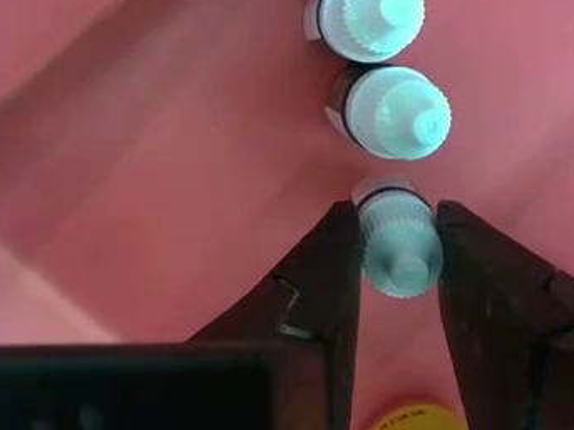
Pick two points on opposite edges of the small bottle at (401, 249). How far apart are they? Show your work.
True size: about 2.1 cm
Opposite edges: (397, 187), (404, 297)
Size in pixels = sqrt((404 - 397)^2 + (297 - 187)^2) = 110 px
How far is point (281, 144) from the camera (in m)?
0.135
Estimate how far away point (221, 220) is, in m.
0.135
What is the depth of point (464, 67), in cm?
14.2
